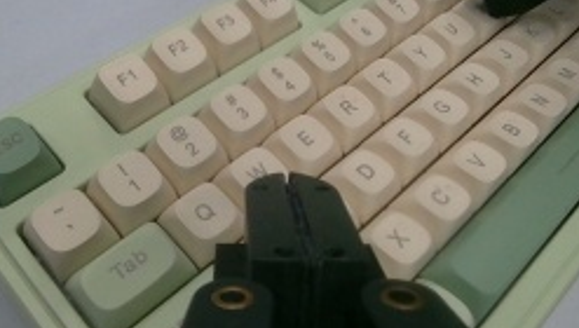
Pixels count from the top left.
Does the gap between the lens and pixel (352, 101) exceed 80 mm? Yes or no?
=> yes
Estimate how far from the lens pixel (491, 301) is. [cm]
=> 13.1 cm
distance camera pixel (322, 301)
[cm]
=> 7.3 cm
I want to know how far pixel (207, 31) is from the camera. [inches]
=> 6.3 in
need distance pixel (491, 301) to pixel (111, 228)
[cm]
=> 9.6 cm
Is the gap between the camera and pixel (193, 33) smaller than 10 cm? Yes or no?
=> no
